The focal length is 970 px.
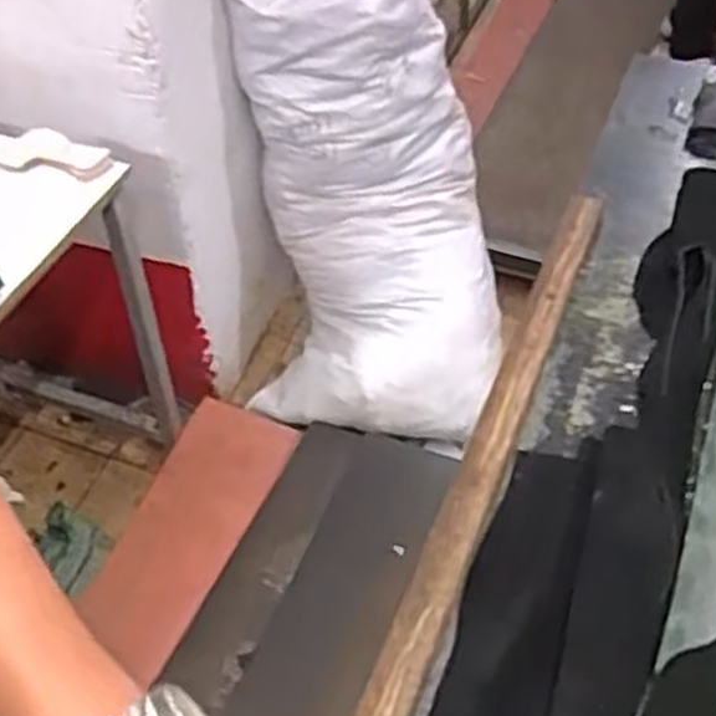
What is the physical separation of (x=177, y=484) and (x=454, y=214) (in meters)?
0.71

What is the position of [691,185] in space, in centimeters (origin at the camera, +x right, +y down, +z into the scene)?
(29.0, -15.0, 83.6)

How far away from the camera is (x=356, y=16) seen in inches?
60.40

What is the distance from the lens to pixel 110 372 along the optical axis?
1.92 m

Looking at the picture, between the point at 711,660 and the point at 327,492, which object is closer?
the point at 711,660

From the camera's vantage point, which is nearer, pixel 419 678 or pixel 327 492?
pixel 419 678

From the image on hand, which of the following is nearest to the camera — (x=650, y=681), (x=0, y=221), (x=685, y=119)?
(x=650, y=681)

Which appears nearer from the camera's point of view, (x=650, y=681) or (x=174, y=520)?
(x=650, y=681)

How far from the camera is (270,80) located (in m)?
1.60

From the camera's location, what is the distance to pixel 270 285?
208.0 cm

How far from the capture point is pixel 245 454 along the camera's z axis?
180.6cm

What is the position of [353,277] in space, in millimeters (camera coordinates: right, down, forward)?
(-8, -151, 1803)

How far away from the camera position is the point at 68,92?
151.5cm

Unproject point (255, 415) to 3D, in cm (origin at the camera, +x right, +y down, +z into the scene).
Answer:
(-19.7, 10.8, 187.6)

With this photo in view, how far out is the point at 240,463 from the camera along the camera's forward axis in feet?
5.91

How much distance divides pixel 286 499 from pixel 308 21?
0.82 meters

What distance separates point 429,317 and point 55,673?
144.2 cm

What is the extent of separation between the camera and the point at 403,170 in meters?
1.71

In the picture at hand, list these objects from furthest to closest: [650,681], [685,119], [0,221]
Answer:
[0,221]
[685,119]
[650,681]

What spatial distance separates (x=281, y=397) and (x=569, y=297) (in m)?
1.19

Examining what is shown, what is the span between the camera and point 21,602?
0.39 m

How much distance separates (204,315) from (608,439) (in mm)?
1304

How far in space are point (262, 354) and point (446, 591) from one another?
62.26 inches
